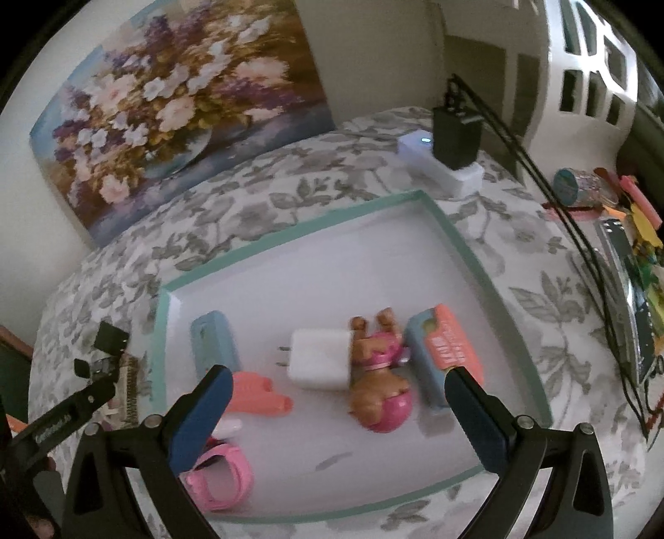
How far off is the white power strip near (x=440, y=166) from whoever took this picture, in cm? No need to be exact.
~24 cm.
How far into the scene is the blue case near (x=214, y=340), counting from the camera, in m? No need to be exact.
~0.20 m.
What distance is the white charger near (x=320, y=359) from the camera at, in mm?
~162 mm.
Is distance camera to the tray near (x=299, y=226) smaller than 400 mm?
Yep.
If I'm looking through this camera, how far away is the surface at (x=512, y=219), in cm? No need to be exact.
~22 cm.
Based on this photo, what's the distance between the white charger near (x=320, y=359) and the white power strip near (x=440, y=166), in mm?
~233 mm.
